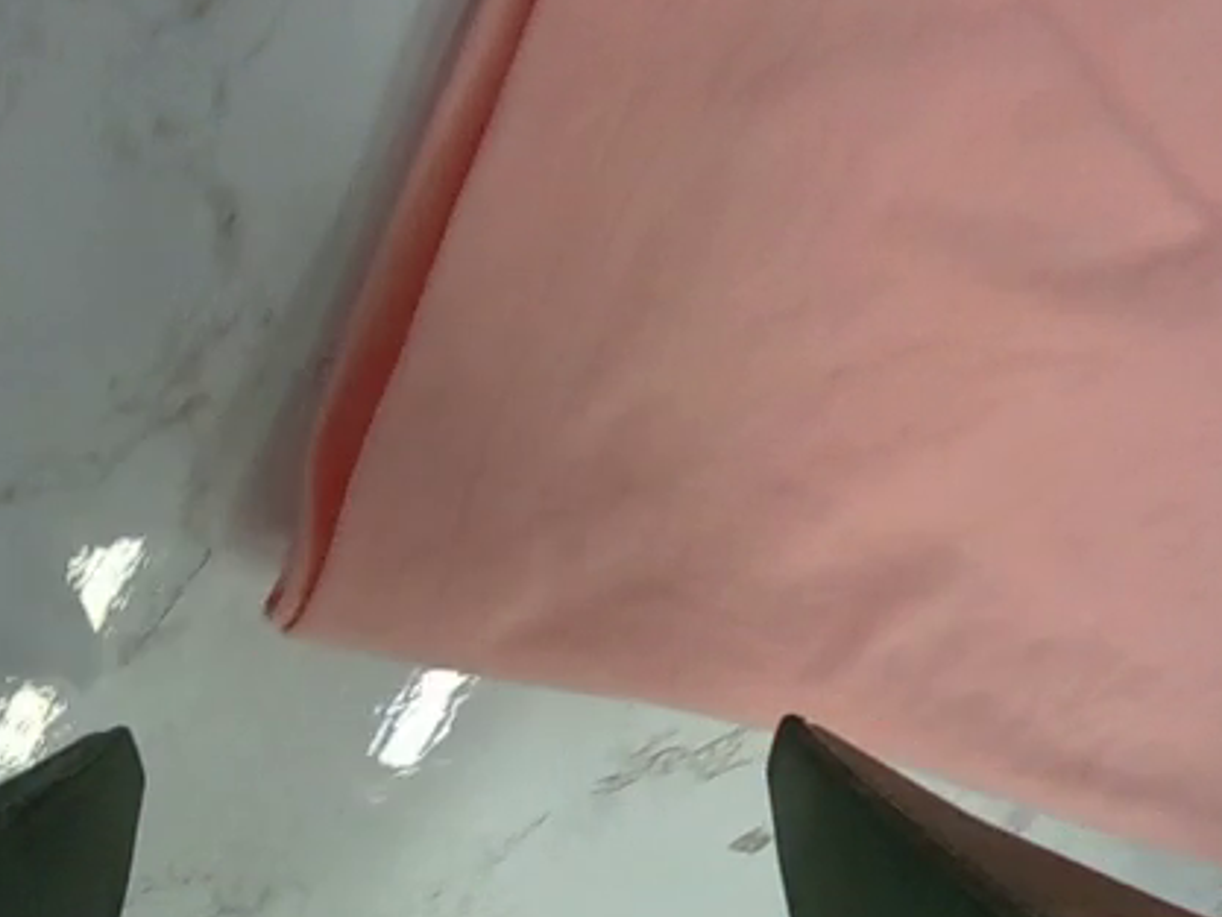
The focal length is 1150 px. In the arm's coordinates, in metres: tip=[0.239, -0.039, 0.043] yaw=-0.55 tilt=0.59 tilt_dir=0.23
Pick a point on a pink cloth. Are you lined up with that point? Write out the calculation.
Pink cloth: pixel (865, 341)
Spot straight below the gripper: (361, 646)
Offset right in the image ≈ 0.093 m
Offset up in the image ≈ 0.036 m
Image right, in the arm's axes = (cos(yaw), sin(yaw)) = (cos(-0.55), sin(-0.55)) = (0.853, -0.523)
Image up, in the arm's axes = (-sin(yaw), cos(yaw)) = (0.523, 0.853)
Move = offset right · image right + offset up · image up = 0.093 · (0.853, -0.523) + 0.036 · (0.523, 0.853) = (0.098, -0.018) m
Goal = tip + move = (0.239, -0.039) + (0.098, -0.018) = (0.337, -0.057) m
Distance to move = √(0.098² + (-0.018)²) = 0.100 m
Lined up (within 0.02 m)? 0.100 ≥ 0.02, so no
